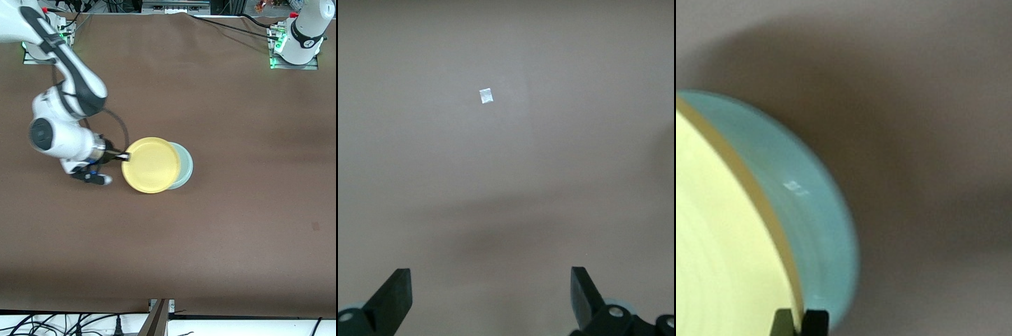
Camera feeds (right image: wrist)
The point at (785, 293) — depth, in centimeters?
16.3 cm.
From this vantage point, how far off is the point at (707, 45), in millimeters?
247 mm.
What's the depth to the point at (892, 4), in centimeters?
21.2 cm.
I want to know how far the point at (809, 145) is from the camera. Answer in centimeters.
25.0 cm.
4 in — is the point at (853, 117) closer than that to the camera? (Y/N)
N.
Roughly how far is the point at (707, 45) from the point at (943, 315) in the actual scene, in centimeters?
18.7 cm.
